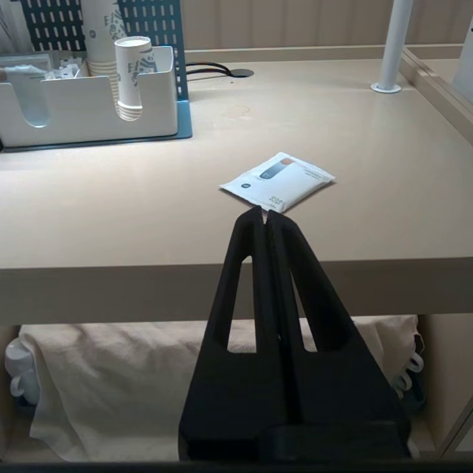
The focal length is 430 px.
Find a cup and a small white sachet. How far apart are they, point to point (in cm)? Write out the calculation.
Cup: at (135, 53), depth ≈ 61.4 cm
Small white sachet: at (284, 179), depth ≈ 57.1 cm
Gap across the image ≈ 28.0 cm
Depth gap = 61.4 - 57.1 = 4.3 cm
Total distance = √(gap across the image² + depth gap²) = √(28.0² + 4.3²) = 28.3 cm
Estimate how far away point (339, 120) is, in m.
0.727
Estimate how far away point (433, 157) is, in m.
0.619
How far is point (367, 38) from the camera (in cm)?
97.2
